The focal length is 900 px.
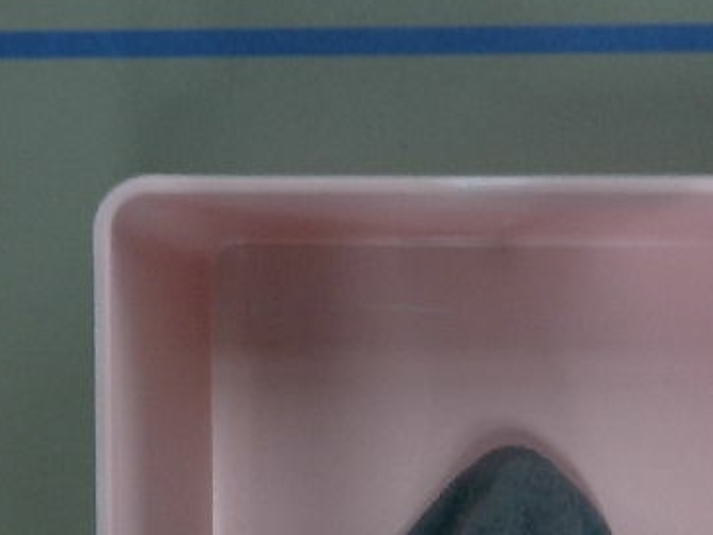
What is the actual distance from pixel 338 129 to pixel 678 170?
0.127 metres

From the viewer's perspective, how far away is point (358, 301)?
33.7 centimetres

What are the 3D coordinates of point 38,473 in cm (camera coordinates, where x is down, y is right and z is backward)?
(8.0, -12.3, -34.4)

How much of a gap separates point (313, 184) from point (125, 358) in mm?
71

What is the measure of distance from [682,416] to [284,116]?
186 millimetres

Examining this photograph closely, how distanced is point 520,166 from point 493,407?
0.090m

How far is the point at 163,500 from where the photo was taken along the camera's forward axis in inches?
10.91

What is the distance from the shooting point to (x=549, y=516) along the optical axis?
31.0cm

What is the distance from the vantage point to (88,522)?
343mm

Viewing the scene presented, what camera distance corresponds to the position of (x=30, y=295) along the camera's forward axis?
0.346 m

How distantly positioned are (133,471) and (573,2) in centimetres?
22.8

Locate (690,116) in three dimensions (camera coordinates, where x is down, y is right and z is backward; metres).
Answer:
(-0.056, 0.123, -0.338)

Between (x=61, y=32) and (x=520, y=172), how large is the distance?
180 millimetres

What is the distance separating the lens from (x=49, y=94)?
348 millimetres

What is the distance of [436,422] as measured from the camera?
1.100 feet

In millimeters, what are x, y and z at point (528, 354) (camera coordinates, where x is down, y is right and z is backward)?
(32, 64, -335)

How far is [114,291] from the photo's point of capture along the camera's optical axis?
0.790 ft

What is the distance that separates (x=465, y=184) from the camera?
23.8 cm
